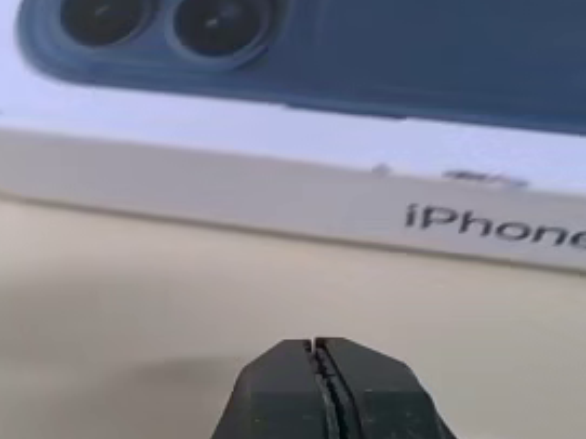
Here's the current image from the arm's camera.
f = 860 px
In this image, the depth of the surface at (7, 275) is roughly 0.13 m.
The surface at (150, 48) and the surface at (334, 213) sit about 0.03 m from each other.
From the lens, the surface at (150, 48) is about 0.11 m away.
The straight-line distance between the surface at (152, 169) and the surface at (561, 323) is 0.06 m.
